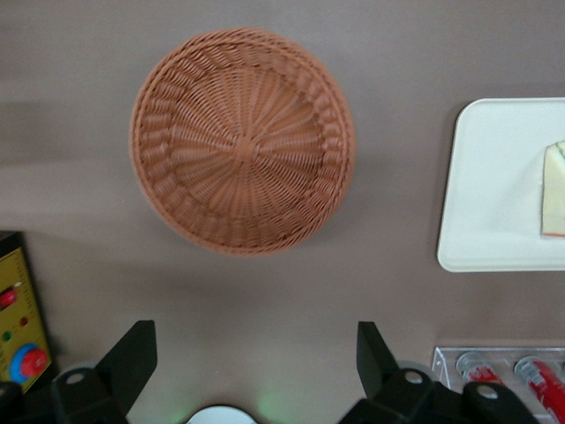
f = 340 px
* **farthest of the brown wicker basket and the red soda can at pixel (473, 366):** The red soda can.
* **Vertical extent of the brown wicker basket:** 62 millimeters.
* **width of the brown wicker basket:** 286 millimeters.
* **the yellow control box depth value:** 544 millimeters.
